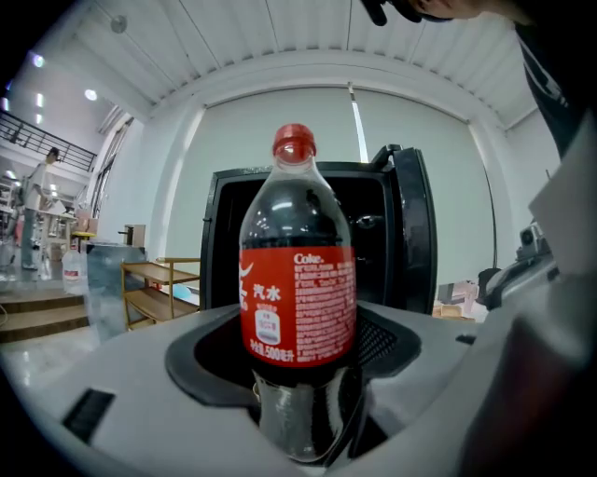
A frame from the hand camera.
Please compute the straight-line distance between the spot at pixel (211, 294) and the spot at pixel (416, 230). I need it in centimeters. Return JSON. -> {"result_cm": 36.9}
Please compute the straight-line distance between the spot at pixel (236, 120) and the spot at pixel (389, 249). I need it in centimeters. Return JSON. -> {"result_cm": 175.4}
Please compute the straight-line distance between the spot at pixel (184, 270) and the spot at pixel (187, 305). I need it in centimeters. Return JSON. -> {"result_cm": 33.5}
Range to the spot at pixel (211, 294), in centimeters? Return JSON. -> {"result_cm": 24.7}
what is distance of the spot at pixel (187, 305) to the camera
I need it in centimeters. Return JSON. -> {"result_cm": 81.6}
